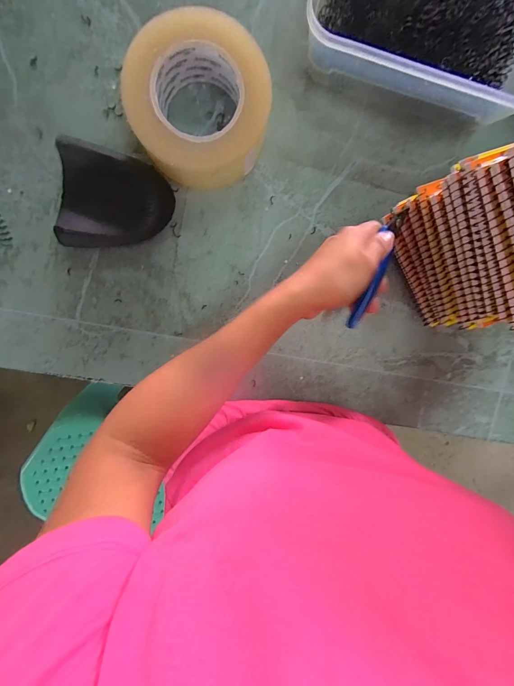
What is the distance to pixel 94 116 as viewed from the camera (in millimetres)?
325

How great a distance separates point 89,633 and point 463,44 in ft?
1.682

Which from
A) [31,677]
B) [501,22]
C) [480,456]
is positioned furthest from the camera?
[480,456]

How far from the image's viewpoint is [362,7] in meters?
0.292

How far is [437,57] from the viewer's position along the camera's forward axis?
11.78 inches

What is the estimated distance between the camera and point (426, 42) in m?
0.296

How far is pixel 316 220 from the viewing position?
1.148 ft

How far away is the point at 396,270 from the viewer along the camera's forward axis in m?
0.357

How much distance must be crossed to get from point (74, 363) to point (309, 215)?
0.308 metres

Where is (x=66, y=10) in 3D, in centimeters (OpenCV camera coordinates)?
(-18.8, -32.9, 31.4)

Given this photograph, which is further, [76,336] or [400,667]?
[76,336]

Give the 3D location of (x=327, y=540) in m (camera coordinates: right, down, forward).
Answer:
(0.035, 0.098, 0.158)

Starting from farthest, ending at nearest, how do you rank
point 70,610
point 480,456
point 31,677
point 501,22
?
point 480,456 > point 501,22 > point 70,610 > point 31,677

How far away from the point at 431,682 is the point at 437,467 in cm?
145.1

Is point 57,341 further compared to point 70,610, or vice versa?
point 57,341

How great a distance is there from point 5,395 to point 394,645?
1.582 meters

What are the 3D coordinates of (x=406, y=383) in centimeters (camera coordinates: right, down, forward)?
(18.0, 4.9, 38.1)

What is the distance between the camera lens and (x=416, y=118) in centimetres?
33.9

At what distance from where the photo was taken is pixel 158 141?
285 mm

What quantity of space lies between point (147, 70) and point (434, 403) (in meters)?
0.452

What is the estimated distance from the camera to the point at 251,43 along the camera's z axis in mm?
281

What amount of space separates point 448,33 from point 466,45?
2.2 centimetres

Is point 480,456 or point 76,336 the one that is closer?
point 76,336
